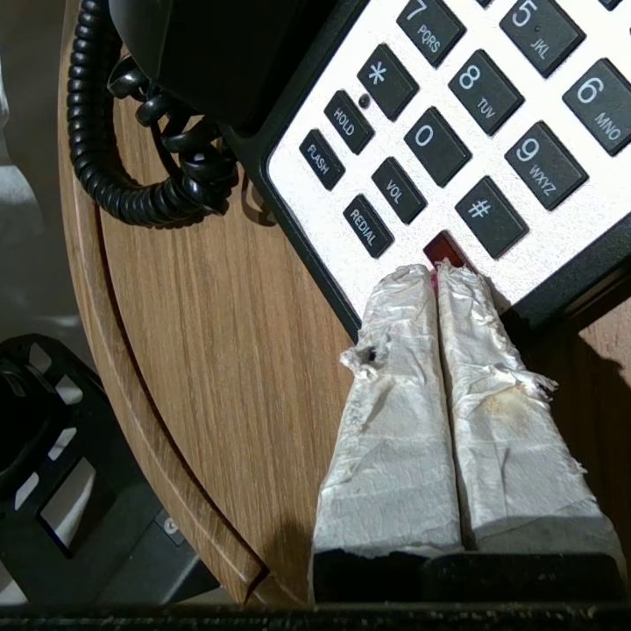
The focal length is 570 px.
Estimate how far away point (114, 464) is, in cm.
44.6
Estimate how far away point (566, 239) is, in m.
0.111
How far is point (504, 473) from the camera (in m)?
0.080
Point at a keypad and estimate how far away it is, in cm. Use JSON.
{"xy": [480, 86], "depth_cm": 11.6}
